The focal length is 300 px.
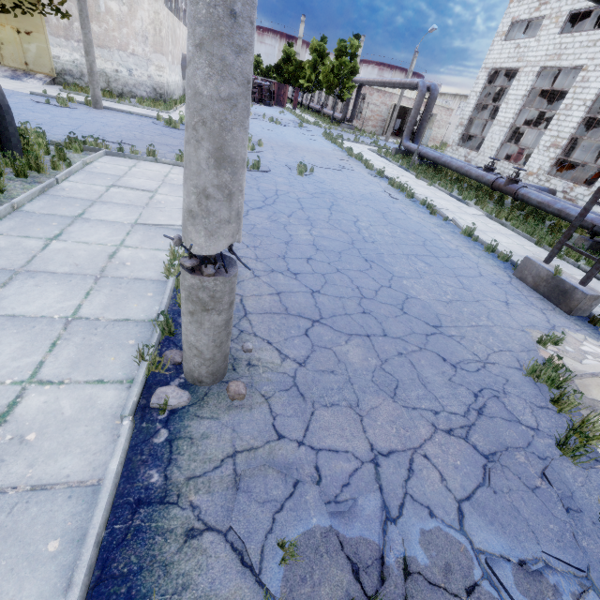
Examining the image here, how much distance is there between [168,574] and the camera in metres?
2.07

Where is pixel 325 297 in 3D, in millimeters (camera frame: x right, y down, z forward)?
(458, -42, 5328)

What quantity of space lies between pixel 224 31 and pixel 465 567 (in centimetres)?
435

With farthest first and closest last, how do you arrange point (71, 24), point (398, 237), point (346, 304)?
1. point (71, 24)
2. point (398, 237)
3. point (346, 304)

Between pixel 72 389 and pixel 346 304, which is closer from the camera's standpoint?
pixel 72 389

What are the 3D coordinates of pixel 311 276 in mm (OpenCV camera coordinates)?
(229, -466, 5852)

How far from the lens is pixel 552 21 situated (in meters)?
17.6

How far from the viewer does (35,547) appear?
6.70 feet

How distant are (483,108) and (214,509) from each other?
103 ft

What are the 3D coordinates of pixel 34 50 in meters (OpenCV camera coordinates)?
(-16.09, -15.12, 18.16)

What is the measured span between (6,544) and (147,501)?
86cm

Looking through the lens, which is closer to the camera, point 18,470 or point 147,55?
point 18,470

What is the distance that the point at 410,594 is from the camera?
88.4 inches

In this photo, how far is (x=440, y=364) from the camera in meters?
4.48

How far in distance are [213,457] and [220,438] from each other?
0.62ft

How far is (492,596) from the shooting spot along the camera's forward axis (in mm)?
2336

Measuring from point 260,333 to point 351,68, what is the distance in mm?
41456

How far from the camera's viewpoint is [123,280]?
4.56 meters

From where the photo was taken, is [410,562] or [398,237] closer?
[410,562]

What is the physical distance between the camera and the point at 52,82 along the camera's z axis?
18891 mm

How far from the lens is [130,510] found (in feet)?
7.59

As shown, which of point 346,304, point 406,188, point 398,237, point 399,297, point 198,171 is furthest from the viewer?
point 406,188

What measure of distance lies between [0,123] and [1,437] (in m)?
8.38
